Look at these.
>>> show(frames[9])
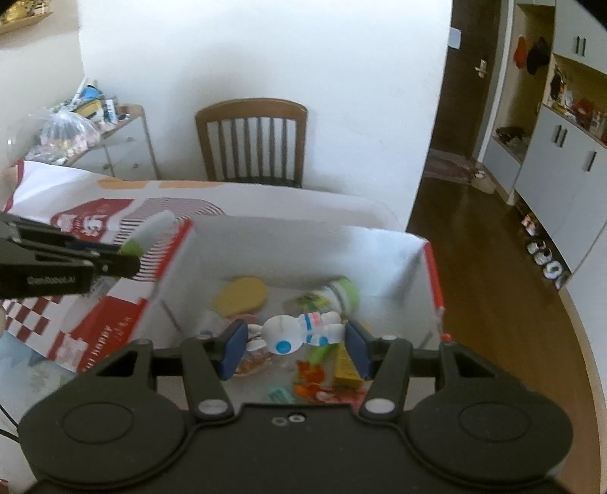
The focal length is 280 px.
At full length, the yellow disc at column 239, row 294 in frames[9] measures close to 2.9 inches.
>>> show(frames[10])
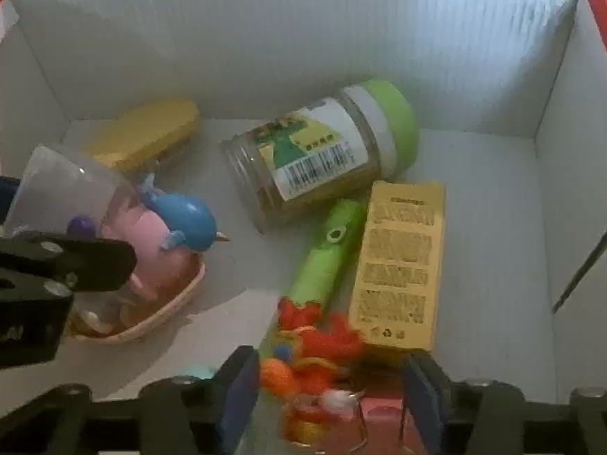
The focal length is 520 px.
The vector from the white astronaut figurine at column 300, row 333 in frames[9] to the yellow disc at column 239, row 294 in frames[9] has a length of 8.7 inches.
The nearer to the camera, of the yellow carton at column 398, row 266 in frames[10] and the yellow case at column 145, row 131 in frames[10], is the yellow carton.
